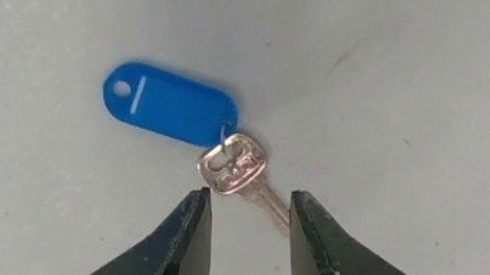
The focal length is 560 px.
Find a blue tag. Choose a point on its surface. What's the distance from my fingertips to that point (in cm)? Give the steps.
Where the fingertips would meet: pixel (249, 200), depth ~ 14.9 cm
Blue tag: pixel (151, 98), depth ~ 19.7 cm
Ahead = object depth - fingertip depth = 19.7 - 14.9 = 4.8 cm
Right of the fingertips ~ -3.5 cm
Down from the fingertips ~ -3.0 cm
Total distance = sqrt(ahead**2 + right**2 + down**2) = sqrt(4.8**2 + (-3.5)**2 + (-3.0)**2) = 6.7 cm
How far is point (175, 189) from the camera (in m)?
0.212
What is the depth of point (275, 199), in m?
0.220
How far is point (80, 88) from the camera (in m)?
0.194
